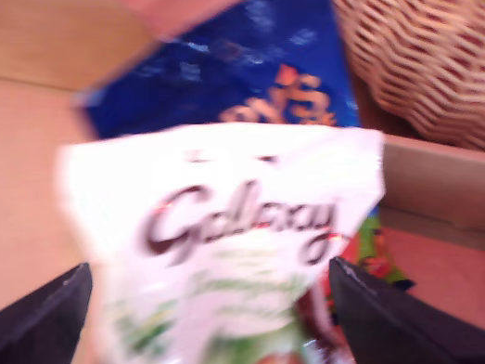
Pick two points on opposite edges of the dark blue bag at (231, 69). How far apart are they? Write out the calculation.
Actual size ~ 9.3 cm
Opposite edges: (86, 104), (342, 44)
Apparent size = sqrt((342 - 86)**2 + (104 - 44)**2) = 263 px
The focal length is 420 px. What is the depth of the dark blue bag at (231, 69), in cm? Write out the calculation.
Distance from the camera = focal length * actual size / apparent size = 420 * 9.3 / 263 = 14.9 cm
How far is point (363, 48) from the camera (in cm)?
19.8
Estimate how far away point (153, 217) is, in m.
0.14
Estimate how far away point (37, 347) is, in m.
0.10
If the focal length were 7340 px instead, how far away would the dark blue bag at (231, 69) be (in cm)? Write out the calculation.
Distance from the camera = focal length * actual size / apparent size = 7340 * 9.3 / 263 = 259.6 cm
